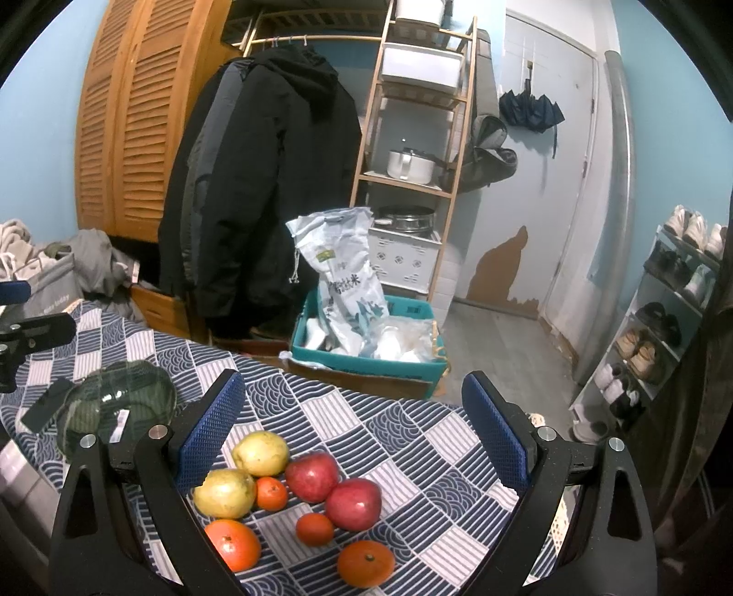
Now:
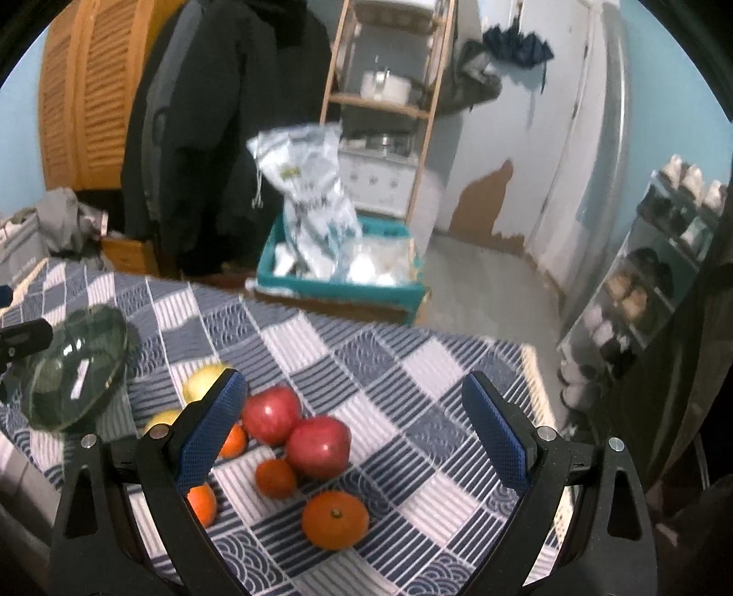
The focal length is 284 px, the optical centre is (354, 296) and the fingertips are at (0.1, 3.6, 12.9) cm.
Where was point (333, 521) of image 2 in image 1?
[366, 564]
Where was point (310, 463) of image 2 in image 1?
[347, 518]
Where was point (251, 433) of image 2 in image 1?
[293, 491]
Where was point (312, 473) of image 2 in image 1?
[348, 526]
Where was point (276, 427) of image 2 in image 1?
[319, 488]
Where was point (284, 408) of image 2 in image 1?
[326, 472]
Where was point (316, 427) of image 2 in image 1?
[353, 488]
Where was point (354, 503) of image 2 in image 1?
[383, 550]
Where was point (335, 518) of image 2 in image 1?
[368, 561]
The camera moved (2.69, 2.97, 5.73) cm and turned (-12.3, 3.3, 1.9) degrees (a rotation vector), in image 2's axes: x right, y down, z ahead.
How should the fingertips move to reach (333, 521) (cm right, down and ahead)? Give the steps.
Match in image 1: (366, 564)
Lens distortion: too large to triangulate
Estimated depth ≈ 19.0 cm
Right of the camera ≈ -1.9 cm
Down from the camera ≈ 19.7 cm
Offset = (right, down, depth) - fingertips = (-1.9, 19.7, 19.0) - (0.1, 3.6, 12.9) = (-2.0, 16.1, 6.1) cm
Would closing now pinch that exact spot? no
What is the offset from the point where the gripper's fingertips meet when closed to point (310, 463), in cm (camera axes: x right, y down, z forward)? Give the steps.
Match in image 1: (347, 518)
Lens distortion: too large to triangulate
Estimated depth ≈ 23.3 cm
Right of the camera ≈ -4.1 cm
Down from the camera ≈ 15.8 cm
Offset = (right, down, depth) - fingertips = (-4.1, 15.8, 23.3) - (0.1, 3.6, 12.9) = (-4.2, 12.2, 10.4) cm
Would closing now pinch that exact spot? no
